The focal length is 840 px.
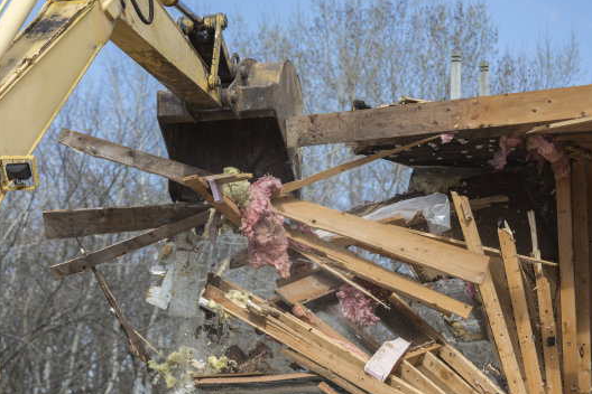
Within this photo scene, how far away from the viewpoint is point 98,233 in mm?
9080

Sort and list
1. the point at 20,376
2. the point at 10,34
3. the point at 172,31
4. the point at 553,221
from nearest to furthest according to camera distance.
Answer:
the point at 10,34 → the point at 172,31 → the point at 553,221 → the point at 20,376

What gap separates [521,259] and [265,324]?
255 cm

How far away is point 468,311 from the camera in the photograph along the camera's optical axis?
7370 mm

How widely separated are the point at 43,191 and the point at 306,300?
17904 mm

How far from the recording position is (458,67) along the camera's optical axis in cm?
907

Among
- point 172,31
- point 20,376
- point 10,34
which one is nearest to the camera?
point 10,34

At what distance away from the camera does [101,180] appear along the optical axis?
2472 centimetres

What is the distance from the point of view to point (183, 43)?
7.50m

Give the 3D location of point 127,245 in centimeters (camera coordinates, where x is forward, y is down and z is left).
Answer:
(896, 52, 180)

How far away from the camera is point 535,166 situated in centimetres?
872

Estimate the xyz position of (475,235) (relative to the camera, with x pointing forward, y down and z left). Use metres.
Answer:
(7.58, 0.35, -1.63)

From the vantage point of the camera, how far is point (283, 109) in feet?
28.4

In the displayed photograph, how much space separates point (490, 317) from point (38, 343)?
16.6 m

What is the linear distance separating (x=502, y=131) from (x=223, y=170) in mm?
2817

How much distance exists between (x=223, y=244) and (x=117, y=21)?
58.3 feet

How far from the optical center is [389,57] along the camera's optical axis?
2552cm

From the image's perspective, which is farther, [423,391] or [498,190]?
[498,190]

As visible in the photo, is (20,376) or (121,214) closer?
(121,214)

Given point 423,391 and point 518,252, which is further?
point 518,252

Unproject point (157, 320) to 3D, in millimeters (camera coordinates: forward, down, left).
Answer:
(23393, 3441, 3846)

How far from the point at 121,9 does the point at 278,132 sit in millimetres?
2853

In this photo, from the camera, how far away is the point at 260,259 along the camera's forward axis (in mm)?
8160
